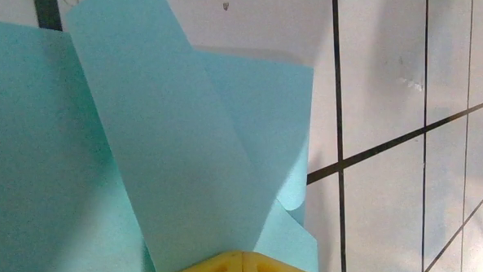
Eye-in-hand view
Side of the paper seen at 178,158 with respect to the end effector: left or right? left
Estimate depth: the paper seen at 178,158. No need to be exact. approximately 3 inches
